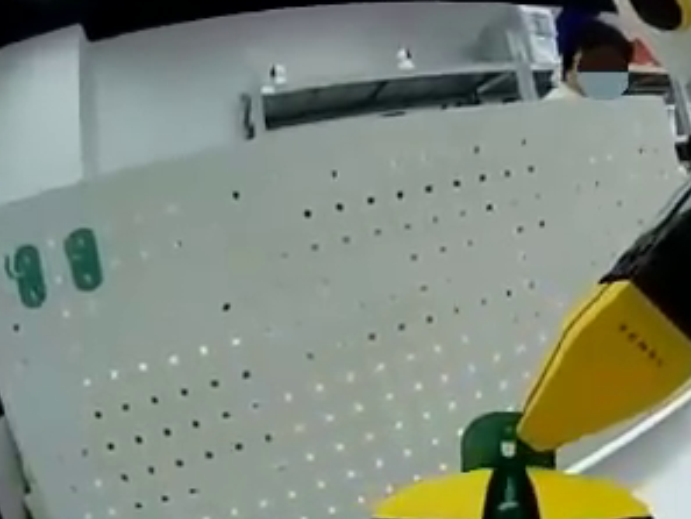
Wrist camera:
The spot at pixel (459, 280) is more remote from the camera than the spot at pixel (633, 336) by 31.0cm.
The difference in camera distance, the spot at pixel (629, 185) minus the spot at pixel (184, 226), is 9.1cm.
Seen from the camera, the spot at pixel (638, 275) lies at a depth of 9.0cm.
Looking through the camera, the spot at pixel (478, 340) is about 40.3cm away.
The distance separating the spot at pixel (629, 185) and the spot at pixel (371, 492) is roughly 39.6cm.
The spot at pixel (371, 492) lies at roughly 37.9cm from the camera.
